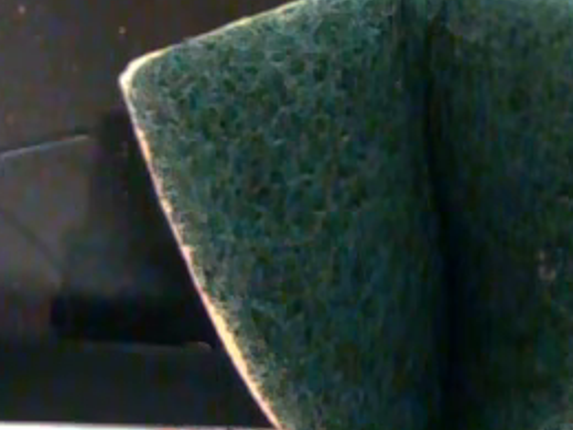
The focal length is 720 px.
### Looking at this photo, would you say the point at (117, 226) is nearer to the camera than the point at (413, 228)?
no

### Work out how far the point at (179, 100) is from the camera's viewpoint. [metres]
The distance between the lens and the point at (179, 100) is 0.074 m.

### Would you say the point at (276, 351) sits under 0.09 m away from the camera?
yes

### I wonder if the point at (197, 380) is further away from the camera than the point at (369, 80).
yes

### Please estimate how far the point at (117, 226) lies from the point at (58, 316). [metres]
The point at (117, 226) and the point at (58, 316) sit about 0.027 m from each other.

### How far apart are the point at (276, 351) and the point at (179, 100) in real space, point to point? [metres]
From the point at (276, 351) to the point at (179, 100) it is 0.026 m.

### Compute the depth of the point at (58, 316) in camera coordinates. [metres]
From where the picture was taken, the point at (58, 316) is about 0.198 m away.

